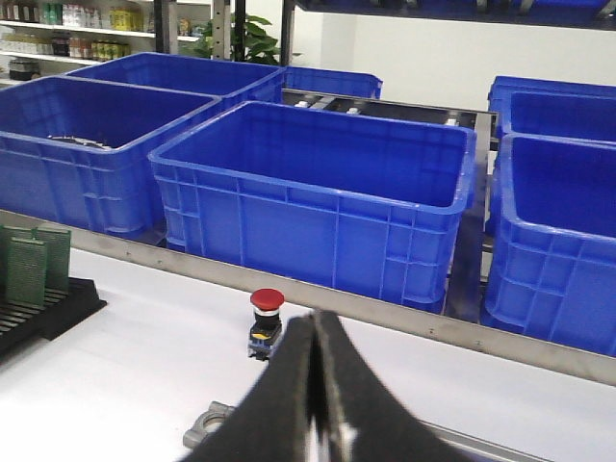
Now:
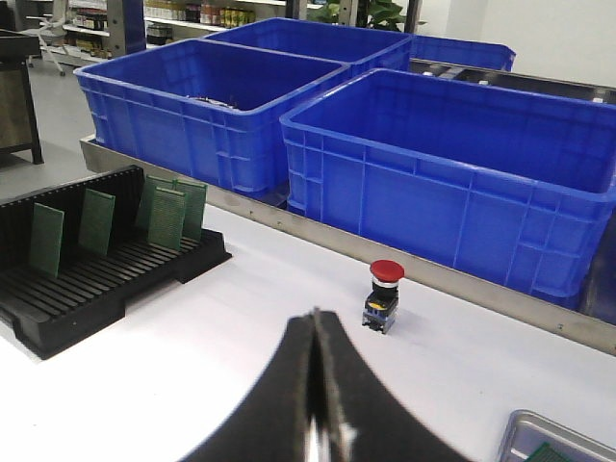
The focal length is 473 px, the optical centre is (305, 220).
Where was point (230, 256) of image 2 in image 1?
[105, 304]
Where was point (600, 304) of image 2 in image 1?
[462, 306]
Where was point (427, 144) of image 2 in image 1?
[303, 171]
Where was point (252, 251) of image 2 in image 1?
[130, 295]
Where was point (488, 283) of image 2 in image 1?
[365, 298]
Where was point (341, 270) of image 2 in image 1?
[226, 304]
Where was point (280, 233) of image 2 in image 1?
[161, 272]
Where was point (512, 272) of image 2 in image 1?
[384, 286]
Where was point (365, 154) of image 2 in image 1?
[238, 186]
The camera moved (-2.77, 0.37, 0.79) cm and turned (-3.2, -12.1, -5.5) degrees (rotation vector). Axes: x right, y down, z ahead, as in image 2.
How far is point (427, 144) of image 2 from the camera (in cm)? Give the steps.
In image 1: (303, 171)
Lens distortion: small
Without the rotation = (303, 171) rotated by (3.2, 12.1, 5.5) degrees = (411, 148)
Shift in x = 411 - 427 = -16 px
Pixels from centre = 411 - 305 = 106 px
Depth = (focal length * move right - pixels from centre * move ahead) / shift = (473 * (-2.77) - 106 * 0.79) / (-16) = (-1310.21 - 83.74) / (-16) = -1393.95 / (-16) = 87.1 cm
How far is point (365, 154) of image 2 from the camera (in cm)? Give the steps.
In image 1: (238, 186)
Lens distortion: small
Without the rotation = (238, 186) rotated by (3.2, 12.1, 5.5) degrees = (343, 158)
Shift in x = 343 - 365 = -22 px
Pixels from centre = 343 - 305 = 38 px
Depth = (focal length * move right - pixels from centre * move ahead) / shift = (473 * (-2.77) - 38 * 0.79) / (-22) = (-1310.21 - 30.02) / (-22) = -1340.23 / (-22) = 60.9 cm
